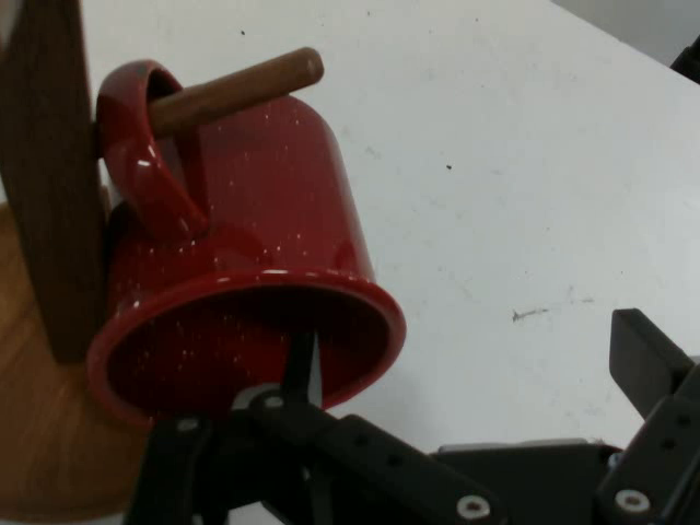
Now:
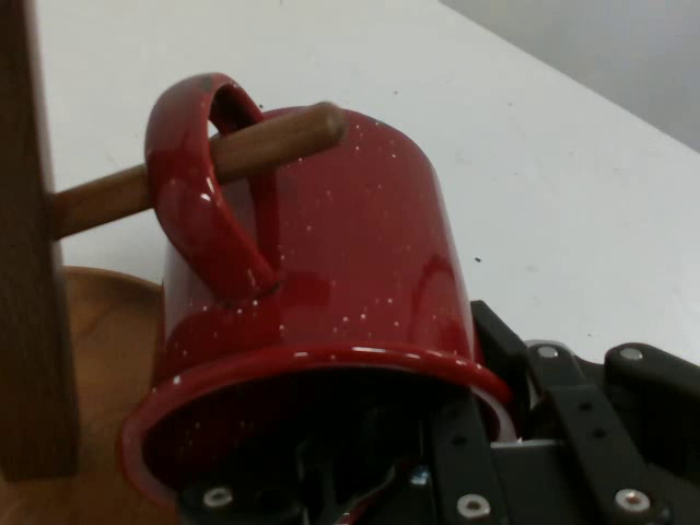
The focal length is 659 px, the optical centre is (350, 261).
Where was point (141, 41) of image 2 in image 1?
out of view
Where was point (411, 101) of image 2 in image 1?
[384, 22]
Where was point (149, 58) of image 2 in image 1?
out of view
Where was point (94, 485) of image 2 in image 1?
hidden
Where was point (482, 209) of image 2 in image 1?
[452, 121]
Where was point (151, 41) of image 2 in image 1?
out of view
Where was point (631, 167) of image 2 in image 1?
[590, 76]
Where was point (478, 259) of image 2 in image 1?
[449, 167]
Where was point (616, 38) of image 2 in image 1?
out of view
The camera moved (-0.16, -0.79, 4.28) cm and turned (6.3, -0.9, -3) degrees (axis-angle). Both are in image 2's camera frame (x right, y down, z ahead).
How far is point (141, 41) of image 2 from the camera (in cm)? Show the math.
In image 1: out of view, so can't triangulate
Estimated depth: about 39.3 cm
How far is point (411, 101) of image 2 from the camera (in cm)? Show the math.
In image 1: (384, 22)
Lens distortion: small
With the camera's turn undone = (384, 22) rotated by (-6.3, 0.9, 3) degrees = (403, 103)
Disparity in x = 403 - 411 = -8 px, too small to triangulate
Estimated depth: about 41.7 cm
